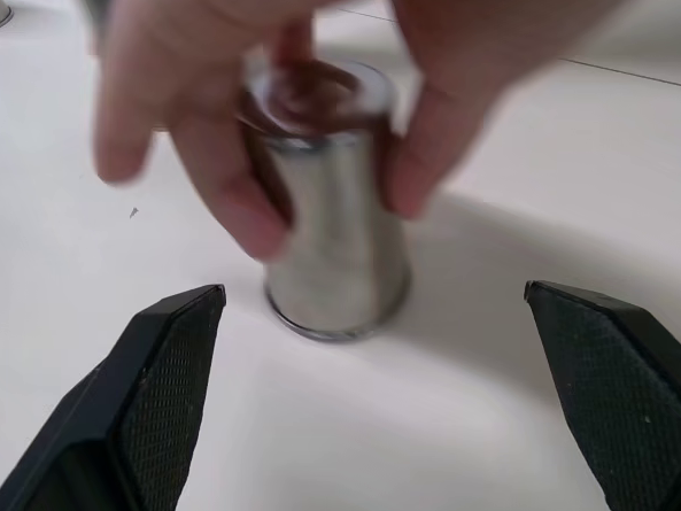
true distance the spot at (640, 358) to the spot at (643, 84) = 25.5 cm.
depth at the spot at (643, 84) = 25.7 cm.
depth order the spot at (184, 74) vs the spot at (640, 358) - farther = The spot at (184, 74).
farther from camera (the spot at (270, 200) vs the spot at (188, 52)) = The spot at (270, 200).
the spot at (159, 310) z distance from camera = 8.0 cm.
